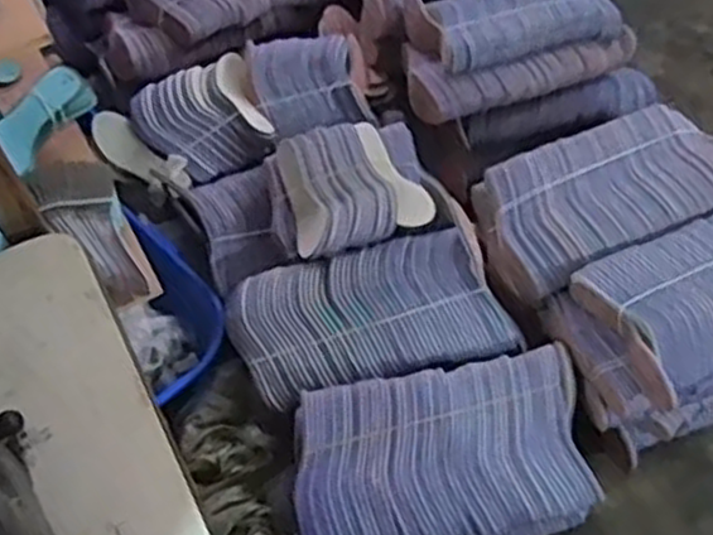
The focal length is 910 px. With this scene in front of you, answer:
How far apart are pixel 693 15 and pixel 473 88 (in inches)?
27.73

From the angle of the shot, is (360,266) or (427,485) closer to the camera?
(427,485)

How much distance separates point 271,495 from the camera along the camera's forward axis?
53.35 inches

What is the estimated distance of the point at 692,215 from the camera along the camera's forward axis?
1.37 meters

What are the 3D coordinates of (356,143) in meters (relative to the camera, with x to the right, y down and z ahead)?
(0.001, -0.206, 1.517)

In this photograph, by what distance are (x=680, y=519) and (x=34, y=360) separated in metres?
1.05

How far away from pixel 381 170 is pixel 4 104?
23.09 inches

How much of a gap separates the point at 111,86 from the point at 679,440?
1.29 m

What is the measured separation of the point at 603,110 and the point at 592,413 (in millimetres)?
620

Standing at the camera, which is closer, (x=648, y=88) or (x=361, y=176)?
(x=361, y=176)

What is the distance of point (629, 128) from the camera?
1.47m

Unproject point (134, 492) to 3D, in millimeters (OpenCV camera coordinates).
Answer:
(-181, 183, 737)

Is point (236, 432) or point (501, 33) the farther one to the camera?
point (501, 33)

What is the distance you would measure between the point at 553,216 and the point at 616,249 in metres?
0.11

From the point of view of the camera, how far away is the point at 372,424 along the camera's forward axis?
1248 mm

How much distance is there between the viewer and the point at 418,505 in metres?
1.23

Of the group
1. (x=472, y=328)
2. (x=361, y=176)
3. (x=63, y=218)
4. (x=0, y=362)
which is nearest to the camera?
(x=0, y=362)

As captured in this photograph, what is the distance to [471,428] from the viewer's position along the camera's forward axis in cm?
126.4

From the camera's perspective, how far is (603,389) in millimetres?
1360

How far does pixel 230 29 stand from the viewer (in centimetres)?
187.0

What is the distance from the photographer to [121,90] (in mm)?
1873

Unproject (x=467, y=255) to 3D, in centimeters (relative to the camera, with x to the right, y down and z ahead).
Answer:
(16.9, -1.8, 137.9)

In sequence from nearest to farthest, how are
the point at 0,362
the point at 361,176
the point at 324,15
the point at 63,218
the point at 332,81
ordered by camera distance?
the point at 0,362, the point at 63,218, the point at 361,176, the point at 332,81, the point at 324,15
